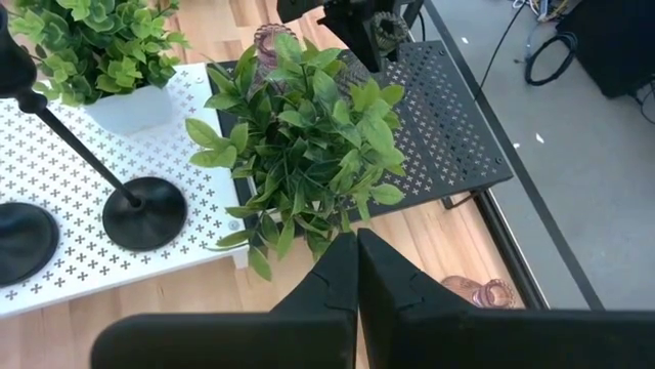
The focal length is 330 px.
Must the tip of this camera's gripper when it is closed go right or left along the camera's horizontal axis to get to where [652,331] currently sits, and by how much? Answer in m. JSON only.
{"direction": "right", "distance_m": 0.024}

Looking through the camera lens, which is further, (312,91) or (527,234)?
(527,234)

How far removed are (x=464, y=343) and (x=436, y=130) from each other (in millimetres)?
392

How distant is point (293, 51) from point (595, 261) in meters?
1.935

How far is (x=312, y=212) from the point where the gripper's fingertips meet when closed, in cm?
10.8

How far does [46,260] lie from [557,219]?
1916mm

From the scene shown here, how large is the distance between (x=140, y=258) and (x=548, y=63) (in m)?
2.423

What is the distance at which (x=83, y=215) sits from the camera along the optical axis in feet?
0.946

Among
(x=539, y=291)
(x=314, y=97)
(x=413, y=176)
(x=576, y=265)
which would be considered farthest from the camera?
(x=576, y=265)

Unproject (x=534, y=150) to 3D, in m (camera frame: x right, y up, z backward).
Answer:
(1.114, 0.191, -1.750)

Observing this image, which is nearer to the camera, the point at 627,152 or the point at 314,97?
the point at 314,97

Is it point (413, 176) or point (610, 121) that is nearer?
point (413, 176)

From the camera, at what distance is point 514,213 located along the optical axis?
1.575m

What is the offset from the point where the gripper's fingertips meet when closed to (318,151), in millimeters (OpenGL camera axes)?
(-14, 41, -104)

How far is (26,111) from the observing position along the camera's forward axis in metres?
0.151

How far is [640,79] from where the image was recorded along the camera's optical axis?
1.881m

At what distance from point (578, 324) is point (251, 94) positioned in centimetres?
22.2

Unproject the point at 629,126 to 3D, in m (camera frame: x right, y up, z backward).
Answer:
(1.823, 0.356, -1.965)

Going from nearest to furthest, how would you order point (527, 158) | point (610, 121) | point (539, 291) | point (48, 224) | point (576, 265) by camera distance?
point (48, 224)
point (539, 291)
point (576, 265)
point (527, 158)
point (610, 121)

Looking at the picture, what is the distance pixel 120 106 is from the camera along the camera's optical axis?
0.271 metres

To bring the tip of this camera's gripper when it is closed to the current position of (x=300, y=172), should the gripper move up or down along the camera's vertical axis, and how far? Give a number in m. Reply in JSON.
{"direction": "up", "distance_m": 0.027}

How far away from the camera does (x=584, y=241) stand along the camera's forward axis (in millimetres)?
1596

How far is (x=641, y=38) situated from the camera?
1.795m

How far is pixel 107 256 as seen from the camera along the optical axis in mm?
279

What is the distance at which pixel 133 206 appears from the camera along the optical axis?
0.886 feet

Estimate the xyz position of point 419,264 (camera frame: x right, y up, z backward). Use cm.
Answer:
(13.6, -11.3, -47.7)

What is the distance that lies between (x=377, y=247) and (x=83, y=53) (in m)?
0.251
